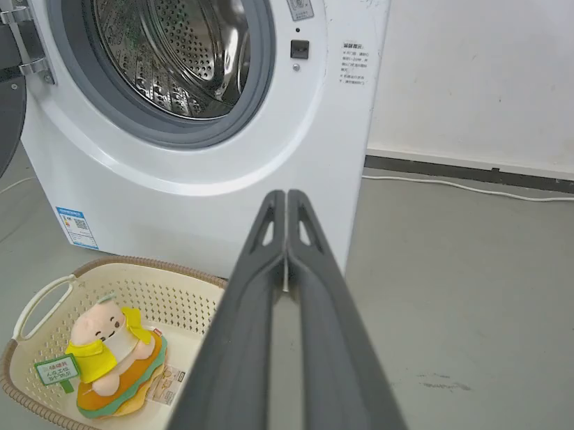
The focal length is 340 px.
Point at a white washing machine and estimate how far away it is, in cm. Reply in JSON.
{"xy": [169, 51], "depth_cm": 76.7}
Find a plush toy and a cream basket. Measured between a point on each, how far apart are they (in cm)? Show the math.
Plush toy: pixel (119, 351), depth: about 47.7 cm
Cream basket: pixel (175, 292), depth: about 57.7 cm
Difference across the image: about 7.2 cm
Depth difference = 57.7 - 47.7 = 10.0 cm
Straight-line distance = sqrt(difference across the image^2 + depth difference^2) = sqrt(7.2^2 + 10.0^2) = 12.3 cm
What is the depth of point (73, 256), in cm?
77.6
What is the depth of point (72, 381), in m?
0.462
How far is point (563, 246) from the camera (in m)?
0.782
